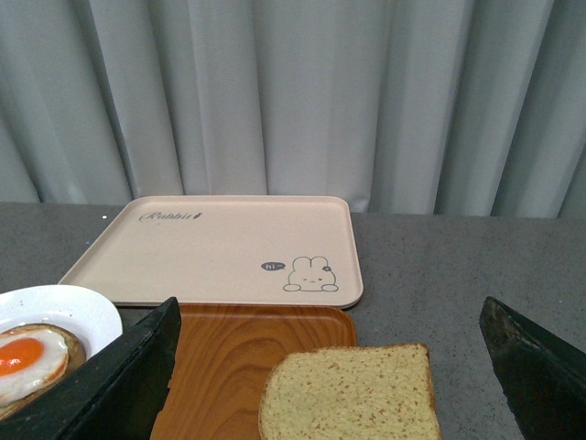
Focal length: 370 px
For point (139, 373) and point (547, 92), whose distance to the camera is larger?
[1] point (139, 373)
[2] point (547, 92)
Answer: 2
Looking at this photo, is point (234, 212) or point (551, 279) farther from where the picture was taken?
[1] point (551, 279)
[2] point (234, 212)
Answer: 2
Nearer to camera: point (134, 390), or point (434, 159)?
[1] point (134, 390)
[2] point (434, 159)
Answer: 1
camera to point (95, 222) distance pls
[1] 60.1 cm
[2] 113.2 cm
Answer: 1
